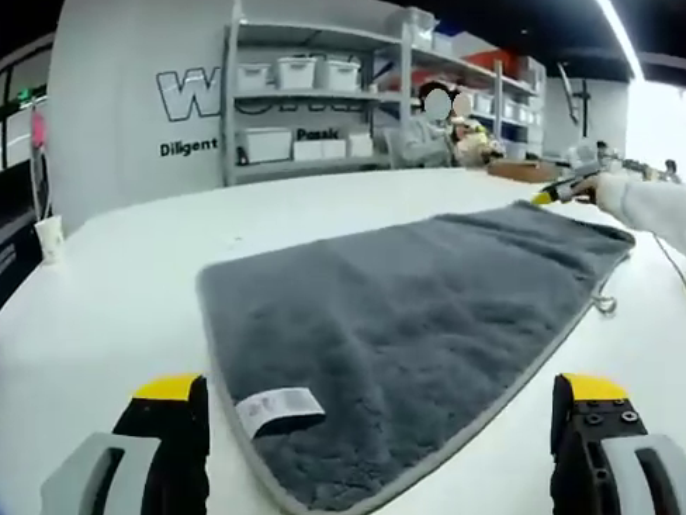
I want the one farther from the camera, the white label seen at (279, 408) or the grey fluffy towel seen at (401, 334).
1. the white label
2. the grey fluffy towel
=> 2.
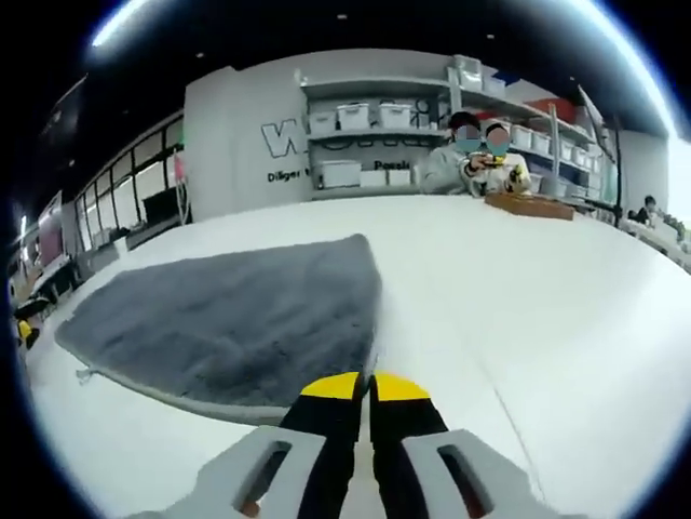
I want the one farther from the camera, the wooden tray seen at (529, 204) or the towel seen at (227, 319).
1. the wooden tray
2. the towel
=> 1.
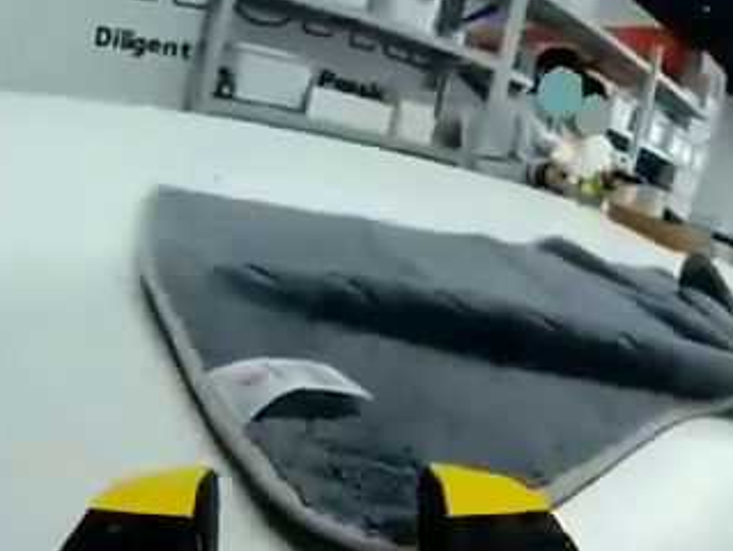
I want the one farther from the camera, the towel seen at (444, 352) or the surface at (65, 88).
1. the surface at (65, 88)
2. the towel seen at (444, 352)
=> 1.
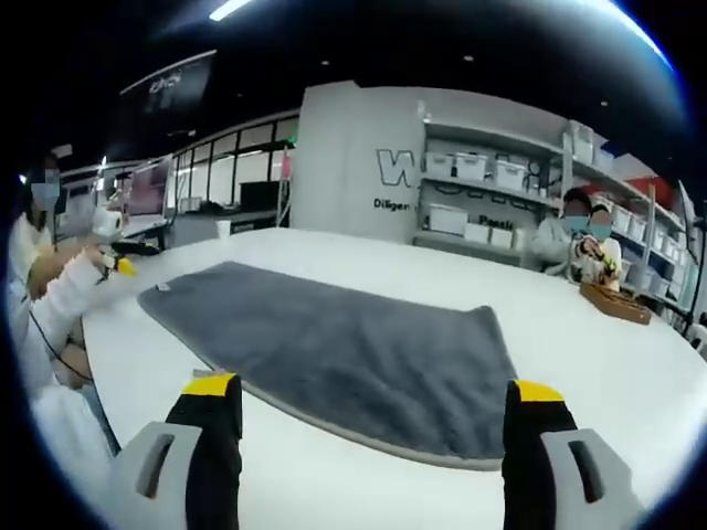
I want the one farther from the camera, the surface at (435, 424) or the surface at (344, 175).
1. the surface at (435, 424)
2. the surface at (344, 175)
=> 2.
